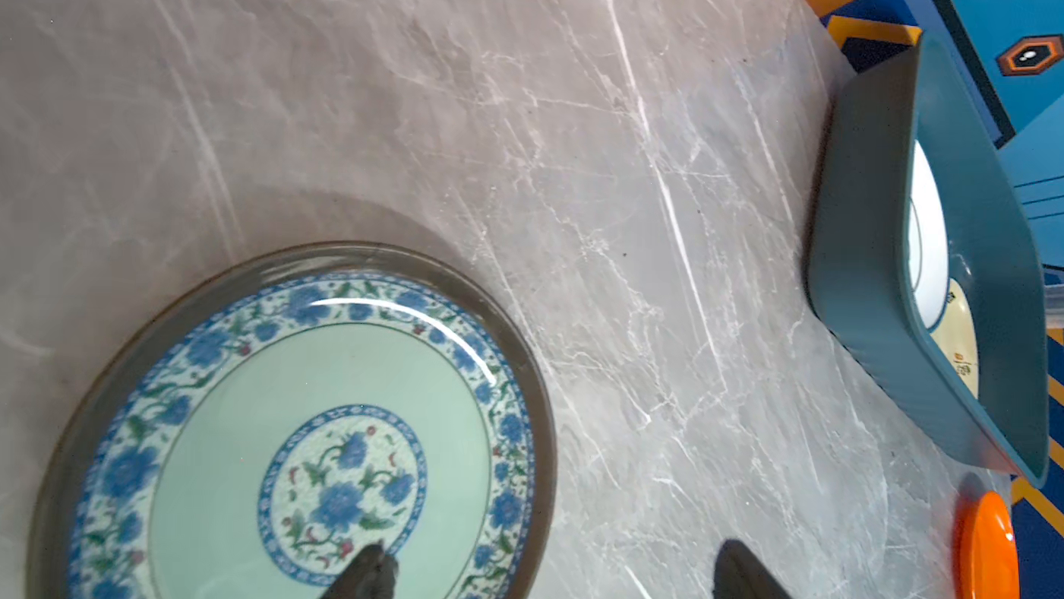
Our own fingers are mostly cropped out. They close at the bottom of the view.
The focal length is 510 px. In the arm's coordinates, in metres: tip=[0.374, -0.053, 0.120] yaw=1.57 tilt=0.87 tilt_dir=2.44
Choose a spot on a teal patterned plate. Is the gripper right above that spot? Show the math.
Teal patterned plate: pixel (317, 464)
Going straight down, the gripper lands at: (364, 479)
Offset right in the image ≈ -0.015 m
Offset up in the image ≈ 0.006 m
Image right, in the arm's axes = (cos(yaw), sin(yaw)) = (cos(1.57), sin(1.57)) = (0.001, 1.000)
Image up, in the arm's axes = (-sin(yaw), cos(yaw)) = (-1.000, 0.001)
Move = offset right × image right + offset up × image up = -0.015 × (0.001, 1.000) + 0.006 × (-1.000, 0.001) = (-0.006, -0.015) m
Goal = tip + move = (0.374, -0.053) + (-0.006, -0.015) = (0.368, -0.068) m
Length of the move = √((-0.006)² + (-0.015)²) = 0.016 m
Lined up (within 0.02 m)? 0.016 < 0.02, so yes
